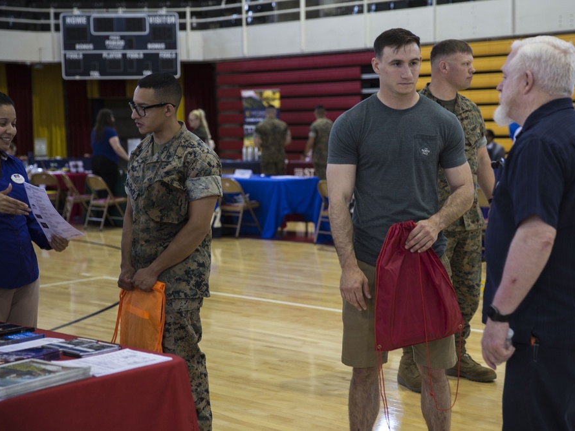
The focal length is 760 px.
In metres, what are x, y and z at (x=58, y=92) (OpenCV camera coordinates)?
(-5.47, -2.94, 18.27)

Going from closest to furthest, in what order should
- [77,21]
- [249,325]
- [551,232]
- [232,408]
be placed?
[551,232] → [232,408] → [249,325] → [77,21]

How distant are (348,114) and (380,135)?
147 millimetres

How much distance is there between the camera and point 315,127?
11580 millimetres

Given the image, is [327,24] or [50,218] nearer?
[50,218]

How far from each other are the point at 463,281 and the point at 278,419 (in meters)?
1.22

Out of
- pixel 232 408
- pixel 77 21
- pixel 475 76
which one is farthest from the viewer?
pixel 77 21

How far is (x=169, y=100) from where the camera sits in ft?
9.49

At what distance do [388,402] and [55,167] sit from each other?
36.5 feet

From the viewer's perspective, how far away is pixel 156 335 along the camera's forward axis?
2.82 m

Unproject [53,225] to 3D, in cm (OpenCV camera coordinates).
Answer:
(-94, 4, 308)

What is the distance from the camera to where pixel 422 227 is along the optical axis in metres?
2.66

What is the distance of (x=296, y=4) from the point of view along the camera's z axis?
14601 millimetres

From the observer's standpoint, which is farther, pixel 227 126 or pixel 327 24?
pixel 227 126

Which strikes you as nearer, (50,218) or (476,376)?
(50,218)

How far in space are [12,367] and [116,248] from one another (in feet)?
25.5

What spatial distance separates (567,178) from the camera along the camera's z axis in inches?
74.6

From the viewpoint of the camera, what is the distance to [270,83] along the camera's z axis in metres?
15.8

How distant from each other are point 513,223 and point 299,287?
494cm

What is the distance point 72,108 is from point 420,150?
1673 cm

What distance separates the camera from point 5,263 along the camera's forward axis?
120 inches

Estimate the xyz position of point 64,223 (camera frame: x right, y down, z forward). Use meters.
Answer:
(-0.91, 0.03, 3.11)

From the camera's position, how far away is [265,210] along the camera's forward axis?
1029 cm
